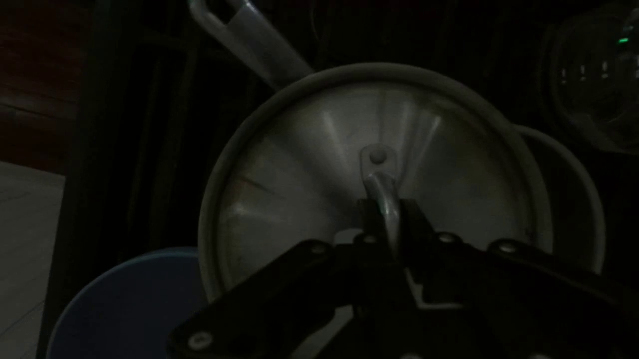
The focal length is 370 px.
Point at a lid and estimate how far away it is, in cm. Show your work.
Pixel: (285, 188)
Edge pixels: (206, 191), (525, 147)
Size in the image = sqrt((525 - 206)^2 + (191 - 147)^2) = 322 px
Real size ≈ 16.8 cm
Depth = focal length * real size / size in the image = 370 * 16.8 / 322 = 19.3 cm
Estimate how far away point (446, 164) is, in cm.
19.1
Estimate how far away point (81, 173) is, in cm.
29.9
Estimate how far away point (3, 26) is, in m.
1.161
